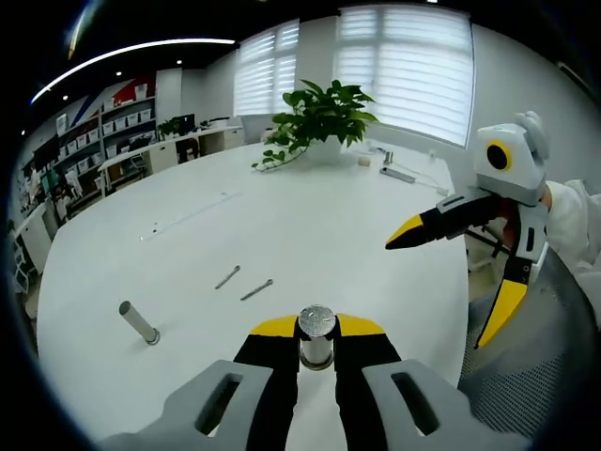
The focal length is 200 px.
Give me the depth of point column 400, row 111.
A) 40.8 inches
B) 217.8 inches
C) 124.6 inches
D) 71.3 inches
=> D
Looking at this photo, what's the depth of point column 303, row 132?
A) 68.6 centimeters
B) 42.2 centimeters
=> A
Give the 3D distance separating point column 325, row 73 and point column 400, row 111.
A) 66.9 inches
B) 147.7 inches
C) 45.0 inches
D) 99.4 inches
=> C
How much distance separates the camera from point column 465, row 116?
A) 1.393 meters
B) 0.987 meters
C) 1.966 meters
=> A
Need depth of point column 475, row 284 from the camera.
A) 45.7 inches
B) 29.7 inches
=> A
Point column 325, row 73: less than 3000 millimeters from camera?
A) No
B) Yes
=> B
